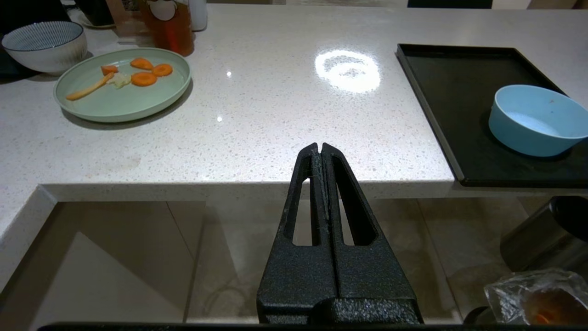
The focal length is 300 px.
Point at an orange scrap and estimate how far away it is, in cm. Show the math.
Pixel: (144, 78)
Edge pixels: (131, 79), (156, 79)
Size in pixels = 156 − 131 = 25 px
Actual size ≈ 3.8 cm
Distance = focal length × actual size ÷ size in pixels = 300 × 3.8 ÷ 25 = 45.6 cm
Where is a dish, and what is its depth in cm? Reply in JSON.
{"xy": [113, 105], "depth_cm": 45.0}
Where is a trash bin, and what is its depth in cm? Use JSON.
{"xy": [545, 244], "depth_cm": 105.3}
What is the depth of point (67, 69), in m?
0.503
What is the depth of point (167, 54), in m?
0.522
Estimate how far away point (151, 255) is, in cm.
71.7
